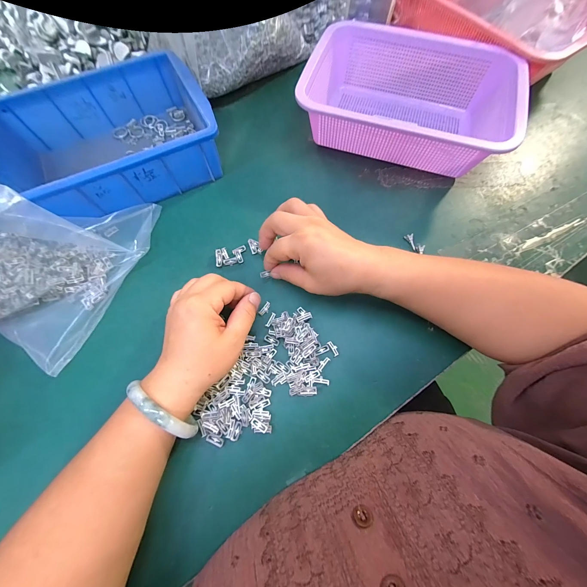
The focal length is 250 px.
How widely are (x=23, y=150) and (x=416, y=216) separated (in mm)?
517

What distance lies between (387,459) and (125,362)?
10.48 inches

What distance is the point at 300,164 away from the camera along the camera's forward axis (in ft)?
1.169

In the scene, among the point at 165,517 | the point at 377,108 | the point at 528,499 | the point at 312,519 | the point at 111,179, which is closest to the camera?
the point at 528,499

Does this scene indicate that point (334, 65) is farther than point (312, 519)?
Yes

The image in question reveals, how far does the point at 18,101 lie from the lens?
30.5cm

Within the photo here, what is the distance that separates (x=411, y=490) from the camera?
177 mm

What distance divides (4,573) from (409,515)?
0.251 m

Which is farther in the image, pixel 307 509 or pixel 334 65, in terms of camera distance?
pixel 334 65

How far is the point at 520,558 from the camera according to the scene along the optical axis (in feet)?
0.438

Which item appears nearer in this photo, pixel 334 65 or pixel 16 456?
pixel 16 456

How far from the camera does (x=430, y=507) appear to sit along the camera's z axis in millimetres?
166

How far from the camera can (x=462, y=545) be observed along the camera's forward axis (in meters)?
0.146

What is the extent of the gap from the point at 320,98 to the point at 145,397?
0.431 meters

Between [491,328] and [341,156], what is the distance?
0.948 ft

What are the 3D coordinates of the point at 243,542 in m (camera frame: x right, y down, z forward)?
(-0.037, 0.184, 0.184)

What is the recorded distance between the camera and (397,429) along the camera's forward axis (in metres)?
0.223

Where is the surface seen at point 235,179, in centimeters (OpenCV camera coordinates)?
(-8.0, -15.8, 34.7)

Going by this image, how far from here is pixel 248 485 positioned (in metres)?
0.226

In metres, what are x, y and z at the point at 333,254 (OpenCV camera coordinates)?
(0.036, -0.035, 0.222)

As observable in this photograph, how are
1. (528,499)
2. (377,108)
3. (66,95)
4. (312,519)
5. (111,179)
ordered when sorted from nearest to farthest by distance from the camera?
(528,499) < (312,519) < (111,179) < (66,95) < (377,108)

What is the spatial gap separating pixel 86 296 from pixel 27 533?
20.3 centimetres

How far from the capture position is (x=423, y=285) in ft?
0.722
